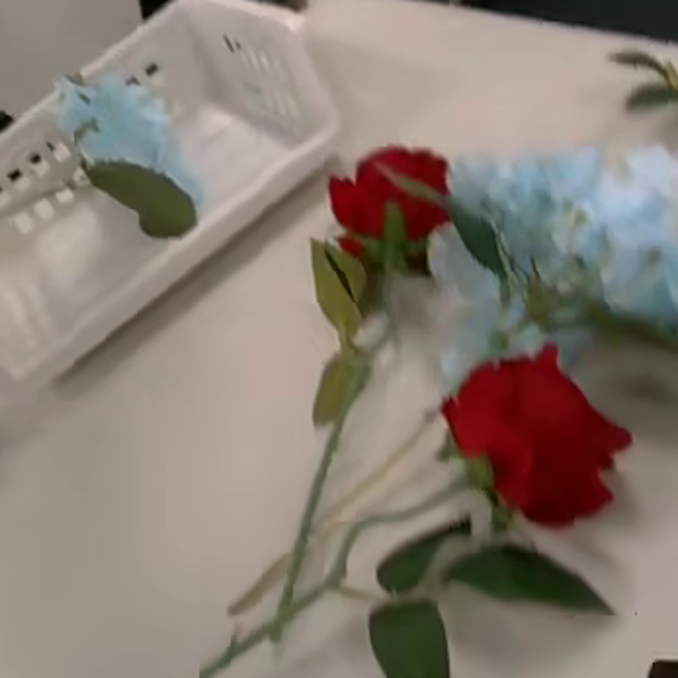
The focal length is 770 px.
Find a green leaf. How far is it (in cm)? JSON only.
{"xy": [411, 647], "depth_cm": 31.7}
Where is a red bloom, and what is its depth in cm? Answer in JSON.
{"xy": [542, 444], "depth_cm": 32.0}
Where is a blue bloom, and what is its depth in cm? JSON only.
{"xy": [108, 118], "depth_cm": 63.8}
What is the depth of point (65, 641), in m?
0.444
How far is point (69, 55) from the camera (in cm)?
226.8
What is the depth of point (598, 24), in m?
2.033
